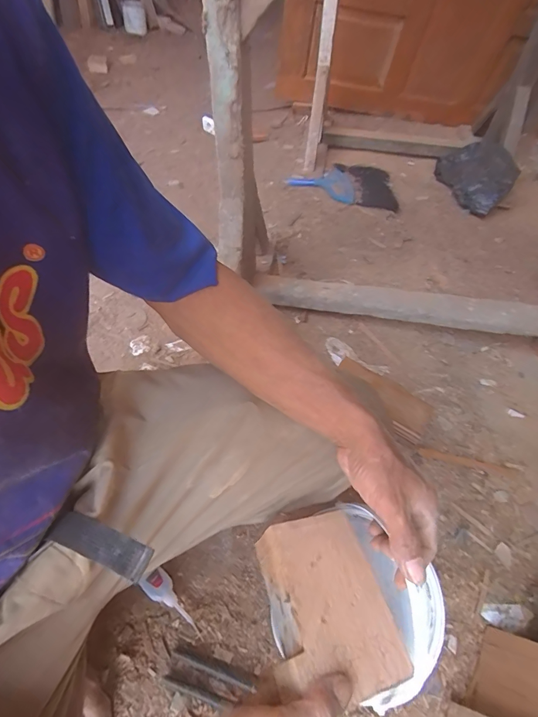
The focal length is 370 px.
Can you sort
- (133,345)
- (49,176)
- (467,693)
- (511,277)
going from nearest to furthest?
(49,176) → (467,693) → (133,345) → (511,277)

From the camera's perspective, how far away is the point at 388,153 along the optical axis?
4.839ft

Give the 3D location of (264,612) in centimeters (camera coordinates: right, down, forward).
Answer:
(-0.7, 36.9, 54.2)

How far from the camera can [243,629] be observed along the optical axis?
53.0 cm

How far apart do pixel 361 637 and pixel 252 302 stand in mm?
314

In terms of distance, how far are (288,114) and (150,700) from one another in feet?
7.00

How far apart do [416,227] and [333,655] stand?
1.14m

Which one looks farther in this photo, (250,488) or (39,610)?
(250,488)

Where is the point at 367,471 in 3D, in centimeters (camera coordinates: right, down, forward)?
(9.0, 10.3, 34.1)

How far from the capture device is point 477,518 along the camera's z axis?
2.169 ft

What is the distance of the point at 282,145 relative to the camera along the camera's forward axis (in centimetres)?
161.2

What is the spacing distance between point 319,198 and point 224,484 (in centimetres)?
113.9

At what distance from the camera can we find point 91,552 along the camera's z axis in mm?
274

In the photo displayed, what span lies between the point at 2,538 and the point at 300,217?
3.847 feet

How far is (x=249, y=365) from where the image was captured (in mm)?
370

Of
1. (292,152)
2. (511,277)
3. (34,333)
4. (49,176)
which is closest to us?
(49,176)

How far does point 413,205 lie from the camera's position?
1322 mm

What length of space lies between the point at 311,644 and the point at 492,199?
1.38 meters

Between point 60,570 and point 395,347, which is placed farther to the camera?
point 395,347

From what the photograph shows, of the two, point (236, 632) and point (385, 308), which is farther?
point (385, 308)

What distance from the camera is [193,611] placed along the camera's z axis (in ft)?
1.75

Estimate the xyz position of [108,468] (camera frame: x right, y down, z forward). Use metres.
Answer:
(-0.137, 0.094, 0.318)

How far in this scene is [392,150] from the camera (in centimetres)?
146.6
